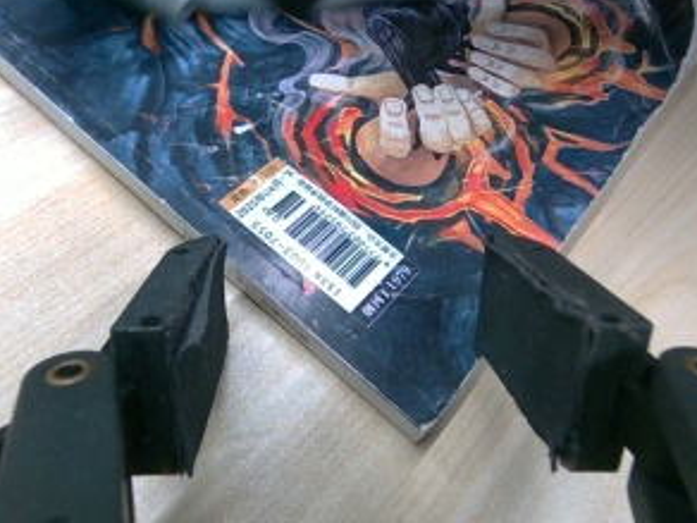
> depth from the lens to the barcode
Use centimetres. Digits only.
11.6
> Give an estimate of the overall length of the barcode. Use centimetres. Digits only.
3.9
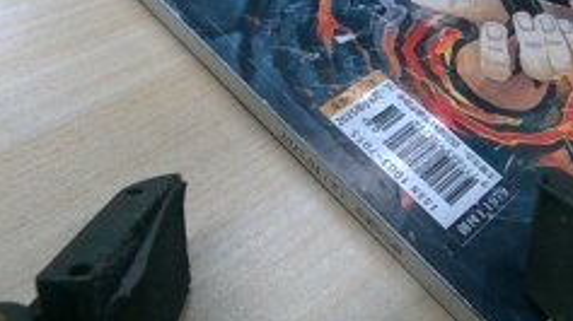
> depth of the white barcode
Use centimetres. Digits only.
11.6
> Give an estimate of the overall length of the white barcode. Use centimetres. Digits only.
4.0
